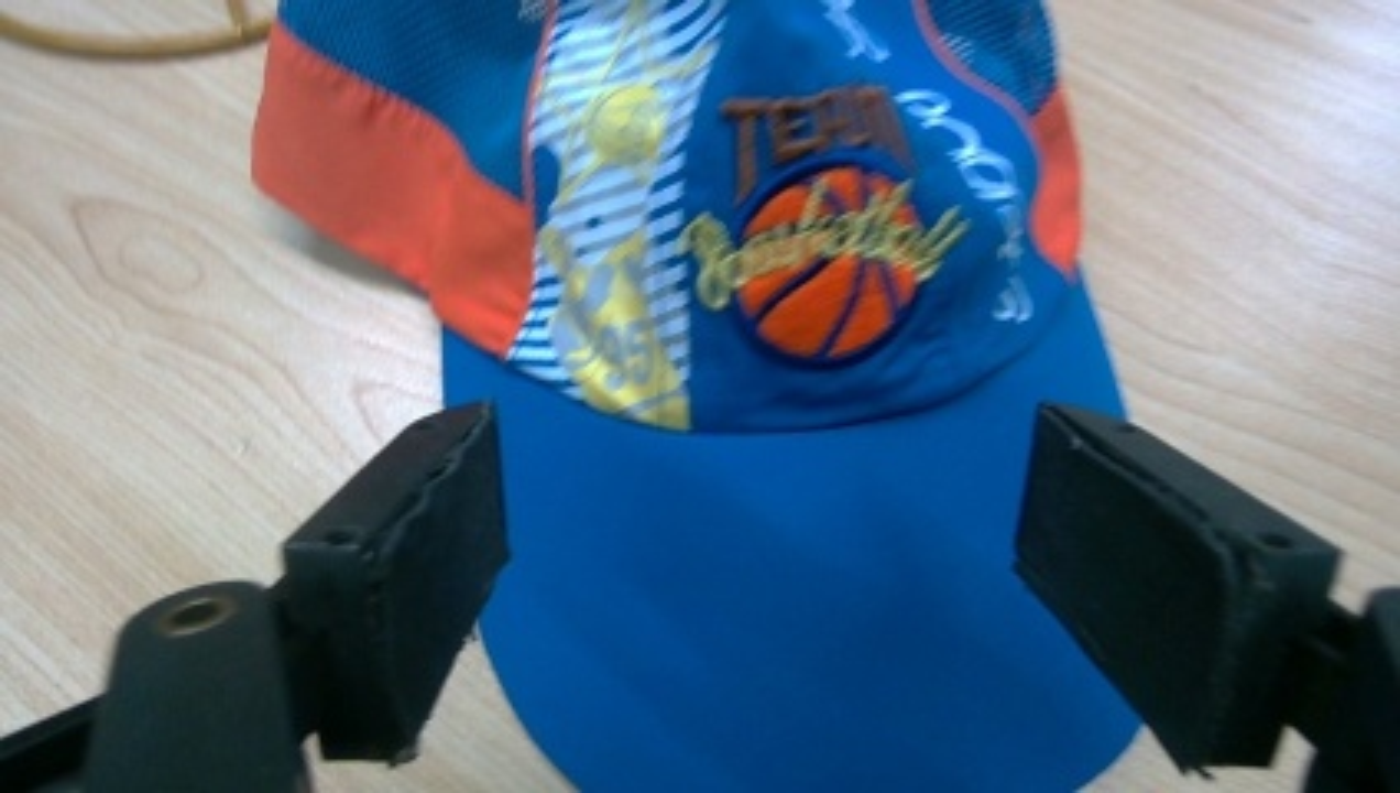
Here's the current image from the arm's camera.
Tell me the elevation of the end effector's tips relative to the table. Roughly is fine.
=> 5cm
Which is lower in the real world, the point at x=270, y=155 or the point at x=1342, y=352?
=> the point at x=1342, y=352
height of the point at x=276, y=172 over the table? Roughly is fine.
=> 2cm
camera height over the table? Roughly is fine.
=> 15cm
